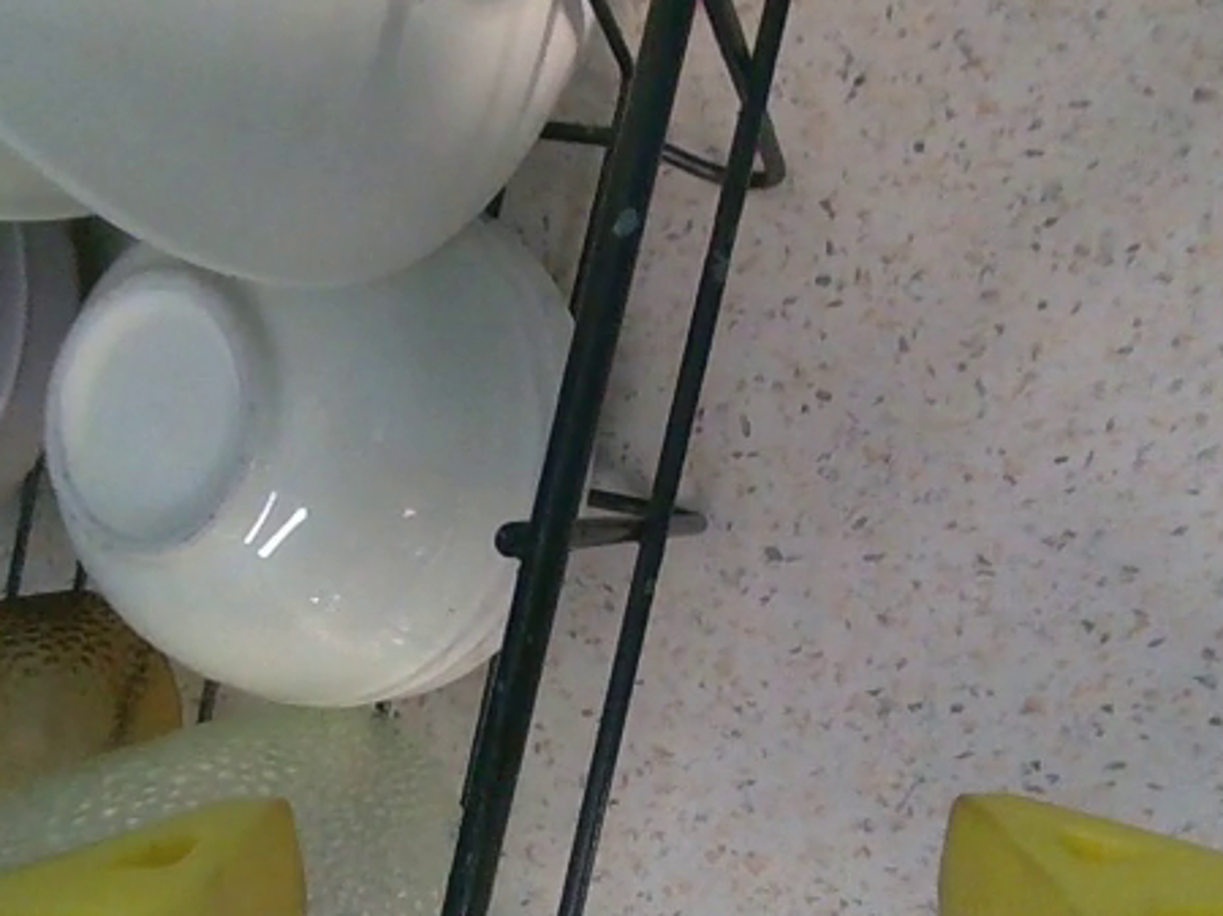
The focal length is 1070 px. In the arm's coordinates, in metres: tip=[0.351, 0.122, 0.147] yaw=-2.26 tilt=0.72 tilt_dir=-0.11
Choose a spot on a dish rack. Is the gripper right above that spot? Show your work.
Dish rack: at (574, 517)
Spot straight below the gripper: (904, 704)
Error right in the image ≈ -0.012 m
Error up in the image ≈ 0.032 m
Image right, in the arm's axes = (cos(yaw), sin(yaw)) = (cos(-2.26), sin(-2.26)) = (-0.636, -0.772)
Image up, in the arm's axes = (-sin(yaw), cos(yaw)) = (0.772, -0.636)
Move = error right * image right + error up * image up = -0.012 * (-0.636, -0.772) + 0.032 * (0.772, -0.636) = (0.032, -0.011) m
New position = tip + move = (0.351, 0.122) + (0.032, -0.011) = (0.383, 0.111) m
Distance to move = sqrt(0.032^2 + (-0.011)^2) = 0.034 m
Lined up (within 0.02 m)? 0.034 >= 0.02, so no
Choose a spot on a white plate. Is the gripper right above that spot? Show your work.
White plate: at (229, 42)
Spot straight below the gripper: (904, 704)
Error right in the image ≈ -0.046 m
Error up in the image ≈ 0.085 m
Image right, in the arm's axes = (cos(yaw), sin(yaw)) = (cos(-2.26), sin(-2.26)) = (-0.636, -0.772)
Image up, in the arm's axes = (-sin(yaw), cos(yaw)) = (0.772, -0.636)
Move = error right * image right + error up * image up = -0.046 * (-0.636, -0.772) + 0.085 * (0.772, -0.636) = (0.095, -0.019) m
New position = tip + move = (0.351, 0.122) + (0.095, -0.019) = (0.446, 0.103) m
Distance to move = sqrt(0.095^2 + (-0.019)^2) = 0.097 m
Lined up (within 0.02 m)? 0.097 >= 0.02, so no
